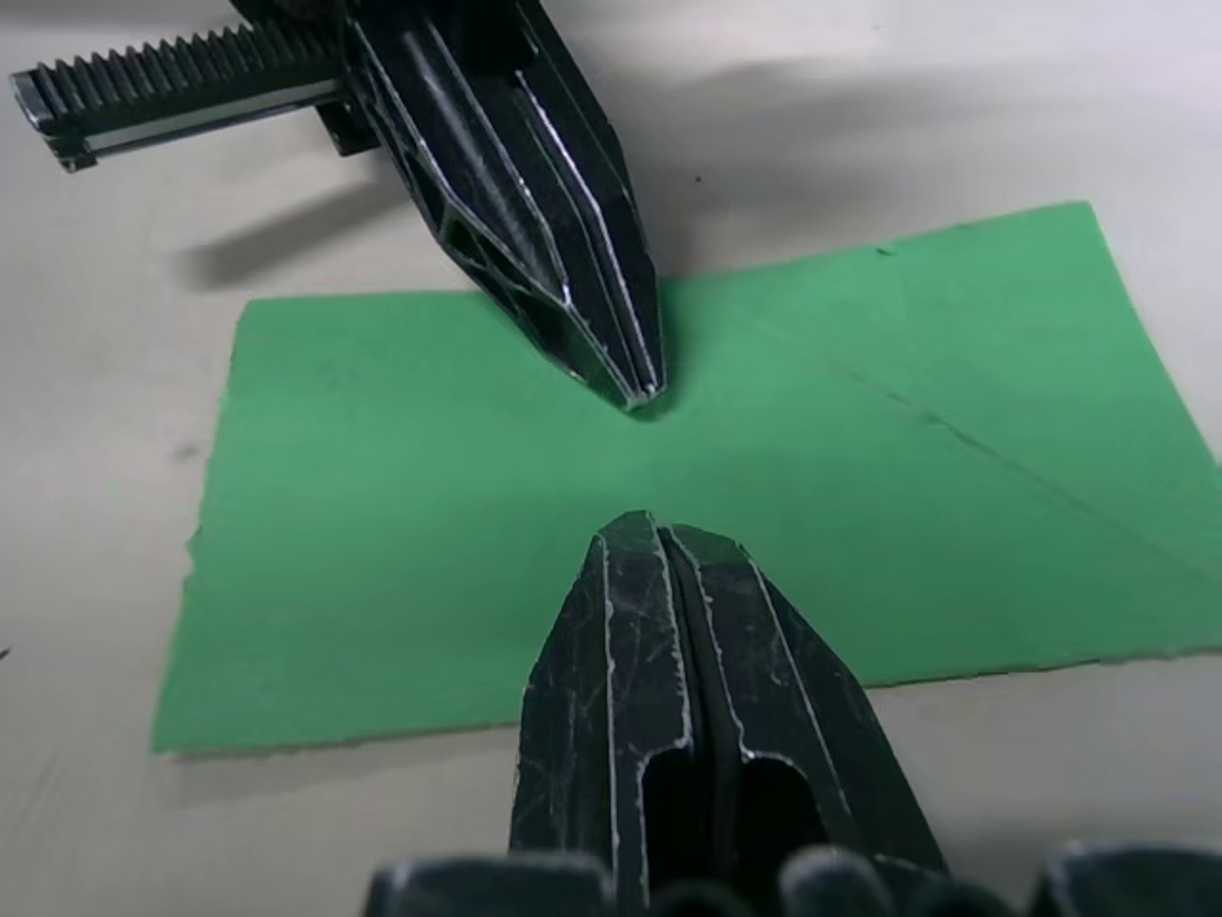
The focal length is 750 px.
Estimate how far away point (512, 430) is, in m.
0.123
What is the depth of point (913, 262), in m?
0.138
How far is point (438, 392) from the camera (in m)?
0.127
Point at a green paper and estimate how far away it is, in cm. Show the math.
Location: (940, 430)
Edges: (201, 524), (1191, 422)
Apparent size = √((1191 − 201)² + (524 − 422)²) = 995 px
True size ≈ 15.6 cm
Distance = focal length × true size ÷ apparent size = 750 × 15.6 ÷ 995 = 11.8 cm
